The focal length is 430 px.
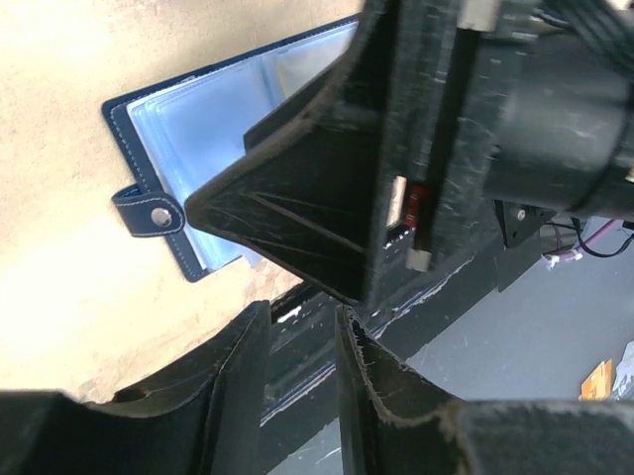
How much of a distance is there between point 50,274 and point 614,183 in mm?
234

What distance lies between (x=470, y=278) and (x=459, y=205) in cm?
27.1

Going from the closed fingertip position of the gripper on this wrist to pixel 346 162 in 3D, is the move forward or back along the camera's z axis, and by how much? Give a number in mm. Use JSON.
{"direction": "back", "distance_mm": 21}

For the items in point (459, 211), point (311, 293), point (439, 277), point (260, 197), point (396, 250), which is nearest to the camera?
point (459, 211)

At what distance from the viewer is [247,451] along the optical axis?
101 mm

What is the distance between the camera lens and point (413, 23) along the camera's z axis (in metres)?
0.09

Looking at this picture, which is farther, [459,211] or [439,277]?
[439,277]

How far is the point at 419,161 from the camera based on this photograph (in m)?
0.11

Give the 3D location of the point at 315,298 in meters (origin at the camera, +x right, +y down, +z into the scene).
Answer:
(-0.001, 0.042, 0.296)

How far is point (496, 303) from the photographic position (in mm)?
410

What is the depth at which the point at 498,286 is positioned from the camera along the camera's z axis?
40.1 cm

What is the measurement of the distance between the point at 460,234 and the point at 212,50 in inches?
6.25

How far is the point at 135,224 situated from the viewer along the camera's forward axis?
213mm

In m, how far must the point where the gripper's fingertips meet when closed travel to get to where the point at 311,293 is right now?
0.15

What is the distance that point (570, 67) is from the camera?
113 millimetres

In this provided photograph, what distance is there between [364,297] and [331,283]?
0.041 ft

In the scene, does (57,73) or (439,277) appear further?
(439,277)

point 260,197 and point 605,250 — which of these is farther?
point 605,250

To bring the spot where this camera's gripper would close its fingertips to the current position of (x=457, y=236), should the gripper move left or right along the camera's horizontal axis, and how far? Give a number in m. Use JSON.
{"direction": "right", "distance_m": 0.049}

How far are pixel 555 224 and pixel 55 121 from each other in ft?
1.36

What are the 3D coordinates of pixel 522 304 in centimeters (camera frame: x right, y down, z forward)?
(21.4, 7.0, 43.7)

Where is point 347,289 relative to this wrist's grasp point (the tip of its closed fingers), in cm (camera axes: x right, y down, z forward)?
(1.5, -0.8, -0.7)

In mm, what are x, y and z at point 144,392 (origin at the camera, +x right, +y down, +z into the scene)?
(-30, 27, 73)

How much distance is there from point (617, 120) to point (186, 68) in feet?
0.60

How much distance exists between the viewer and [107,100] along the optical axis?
198 mm

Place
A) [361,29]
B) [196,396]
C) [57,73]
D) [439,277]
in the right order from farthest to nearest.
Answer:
[439,277], [57,73], [361,29], [196,396]

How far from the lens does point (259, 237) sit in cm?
15.8
